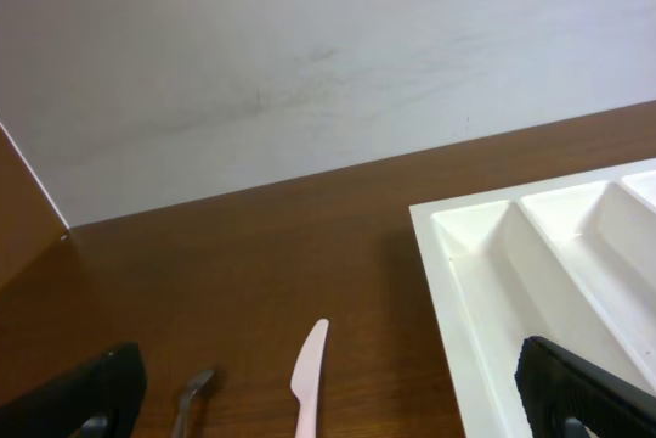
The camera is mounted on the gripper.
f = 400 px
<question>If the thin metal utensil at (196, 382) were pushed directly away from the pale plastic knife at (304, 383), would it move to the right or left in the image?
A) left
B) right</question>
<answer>A</answer>
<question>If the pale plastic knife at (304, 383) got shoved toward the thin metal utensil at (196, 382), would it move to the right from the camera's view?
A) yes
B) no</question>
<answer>B</answer>
